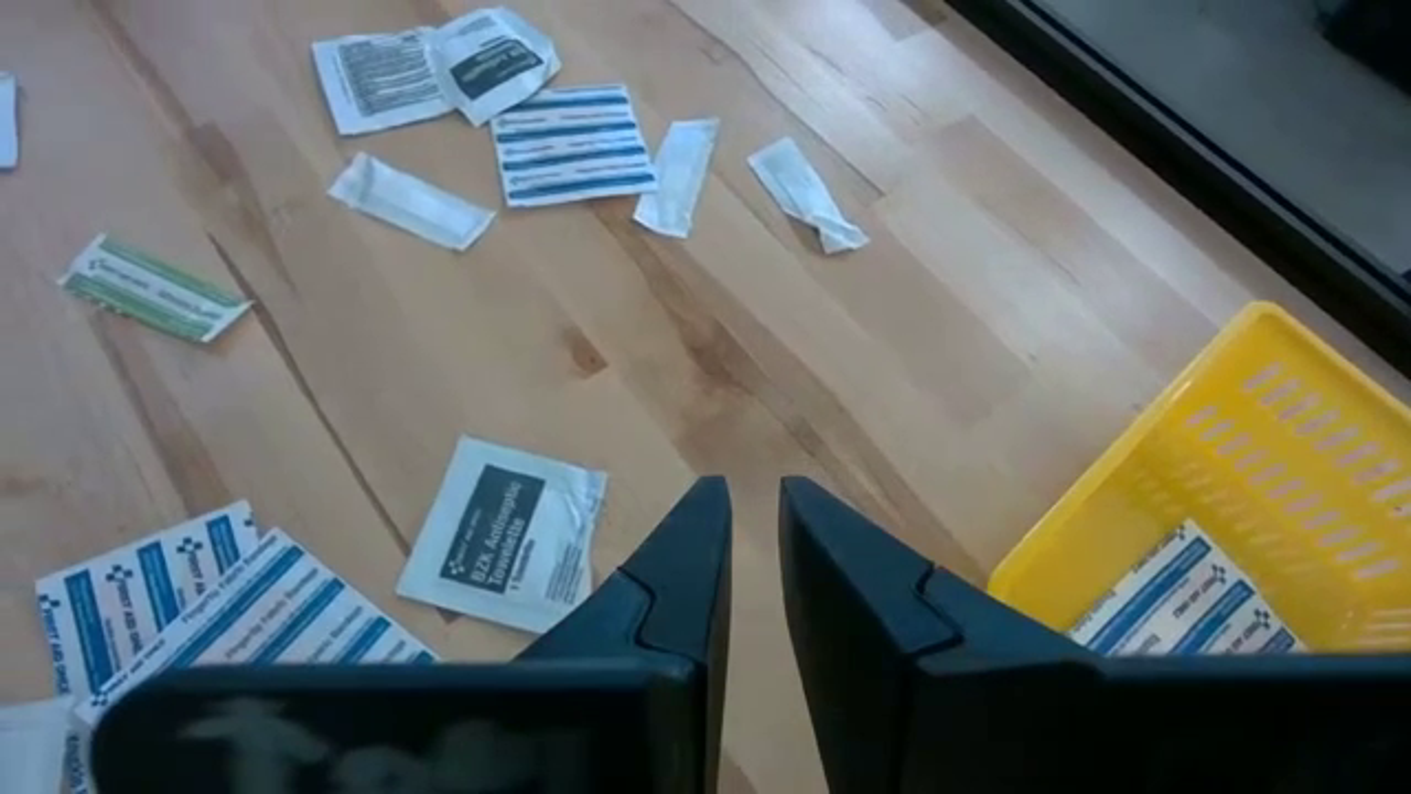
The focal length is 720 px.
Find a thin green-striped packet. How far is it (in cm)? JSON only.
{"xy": [128, 283], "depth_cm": 23.9}
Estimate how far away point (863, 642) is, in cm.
7.2
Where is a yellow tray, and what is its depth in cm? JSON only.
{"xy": [1262, 453], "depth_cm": 24.7}
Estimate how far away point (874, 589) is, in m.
0.071
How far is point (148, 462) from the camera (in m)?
0.213
